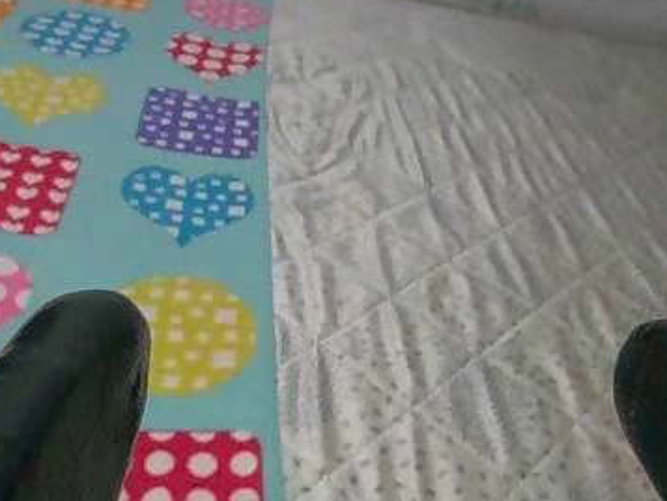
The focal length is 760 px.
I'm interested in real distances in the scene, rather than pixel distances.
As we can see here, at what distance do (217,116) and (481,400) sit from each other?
472 millimetres

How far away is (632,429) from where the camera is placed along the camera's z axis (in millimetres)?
100

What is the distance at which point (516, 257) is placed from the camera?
781mm

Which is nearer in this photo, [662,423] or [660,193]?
[662,423]

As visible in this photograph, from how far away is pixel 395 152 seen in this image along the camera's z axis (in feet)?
2.993

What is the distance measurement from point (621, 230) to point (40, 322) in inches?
33.91

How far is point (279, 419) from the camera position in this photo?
549 millimetres

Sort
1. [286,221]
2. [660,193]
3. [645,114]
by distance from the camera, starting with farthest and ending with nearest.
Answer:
1. [645,114]
2. [660,193]
3. [286,221]

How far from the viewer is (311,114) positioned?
3.126 feet

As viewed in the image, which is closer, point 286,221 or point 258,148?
point 286,221

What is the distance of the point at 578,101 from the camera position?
116.7 centimetres

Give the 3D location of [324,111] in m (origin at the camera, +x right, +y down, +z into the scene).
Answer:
(-0.012, -0.172, 0.965)

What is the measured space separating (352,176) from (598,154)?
382 millimetres

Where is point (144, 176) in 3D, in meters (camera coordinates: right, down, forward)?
(-0.188, -0.072, 0.767)

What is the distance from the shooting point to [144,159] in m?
0.792

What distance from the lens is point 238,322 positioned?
24.56 inches

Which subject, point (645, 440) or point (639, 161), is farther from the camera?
point (639, 161)

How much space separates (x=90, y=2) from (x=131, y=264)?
1.812 ft

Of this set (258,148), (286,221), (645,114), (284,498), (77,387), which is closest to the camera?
(77,387)

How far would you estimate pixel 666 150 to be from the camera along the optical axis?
1090mm

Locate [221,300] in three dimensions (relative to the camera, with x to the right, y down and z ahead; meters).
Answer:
(-0.094, 0.043, 0.642)

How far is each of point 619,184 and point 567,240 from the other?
0.621 feet

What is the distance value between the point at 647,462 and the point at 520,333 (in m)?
0.603
